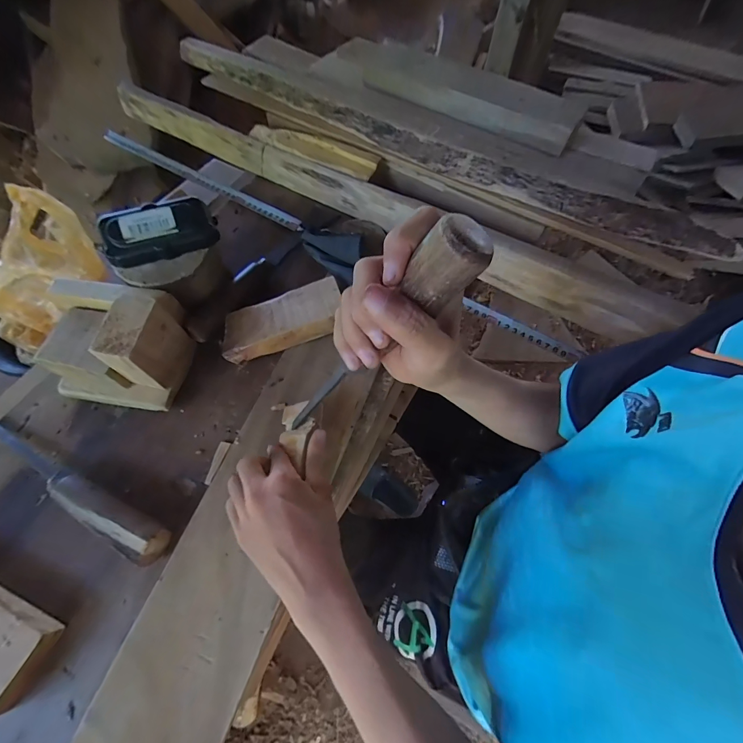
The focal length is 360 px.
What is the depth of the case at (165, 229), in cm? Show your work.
Edges: (102, 245), (213, 221)
Real span ≈ 11.7 cm
Span in pixels = sqrt((213 - 102)^2 + (245 - 221)^2) = 114 px
Depth = focal length * real span / span in pixels = 360 * 11.7 / 114 = 36.9 cm
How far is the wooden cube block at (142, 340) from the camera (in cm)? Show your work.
Edges: (103, 320), (190, 364)
Real span ≈ 9.7 cm
Span in pixels = sqrt((190 - 103)^2 + (364 - 320)^2) = 97 px
Depth = focal length * real span / span in pixels = 360 * 9.7 / 97 = 36.0 cm
